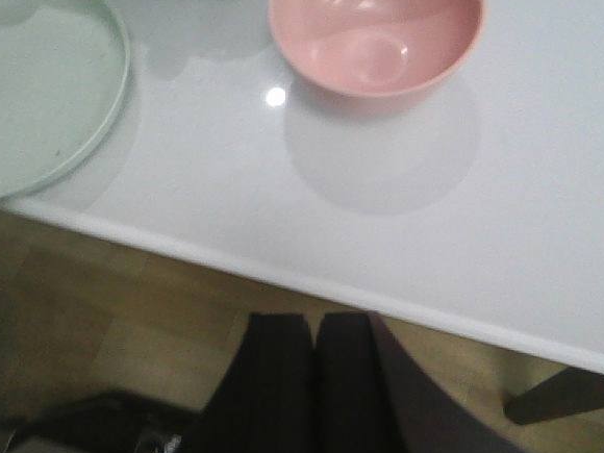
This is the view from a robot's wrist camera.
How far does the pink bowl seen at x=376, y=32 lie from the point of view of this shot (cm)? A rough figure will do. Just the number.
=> 37
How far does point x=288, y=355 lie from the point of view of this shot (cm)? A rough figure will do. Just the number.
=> 9
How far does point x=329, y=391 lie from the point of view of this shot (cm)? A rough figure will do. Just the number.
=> 9
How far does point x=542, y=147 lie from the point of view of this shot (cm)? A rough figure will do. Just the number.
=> 35
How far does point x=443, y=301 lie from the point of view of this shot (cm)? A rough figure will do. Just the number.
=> 31
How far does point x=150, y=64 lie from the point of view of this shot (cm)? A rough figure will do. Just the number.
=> 38
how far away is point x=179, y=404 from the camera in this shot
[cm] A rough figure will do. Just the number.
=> 106
